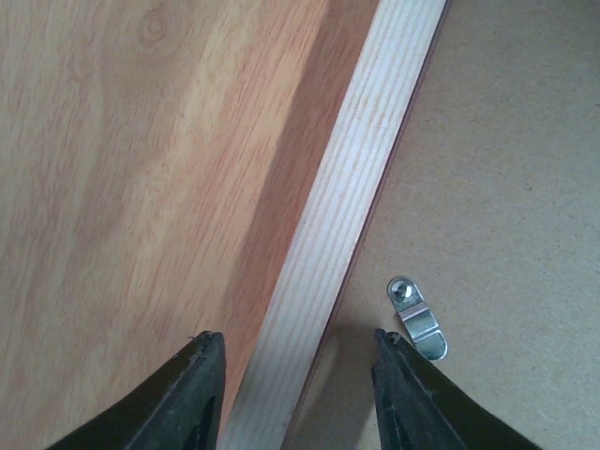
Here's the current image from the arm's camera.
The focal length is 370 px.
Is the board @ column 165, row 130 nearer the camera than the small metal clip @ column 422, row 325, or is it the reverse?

Closer: the small metal clip

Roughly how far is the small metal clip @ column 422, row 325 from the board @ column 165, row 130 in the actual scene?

About 3.8 in, straight-line.

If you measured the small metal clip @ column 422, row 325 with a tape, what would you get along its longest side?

Looks like 1.0 in.

